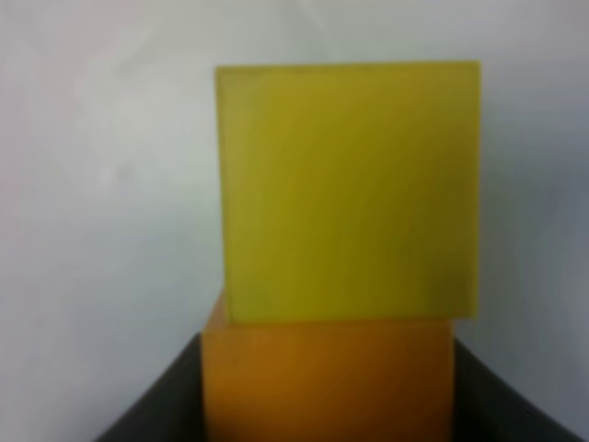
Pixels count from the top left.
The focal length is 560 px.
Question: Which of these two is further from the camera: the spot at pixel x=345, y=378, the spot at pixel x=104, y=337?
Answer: the spot at pixel x=104, y=337

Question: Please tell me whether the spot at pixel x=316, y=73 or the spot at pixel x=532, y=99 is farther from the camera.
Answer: the spot at pixel x=532, y=99

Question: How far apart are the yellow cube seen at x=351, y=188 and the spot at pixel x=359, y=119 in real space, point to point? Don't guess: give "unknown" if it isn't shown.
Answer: 0.012 m

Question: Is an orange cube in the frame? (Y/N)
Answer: Y

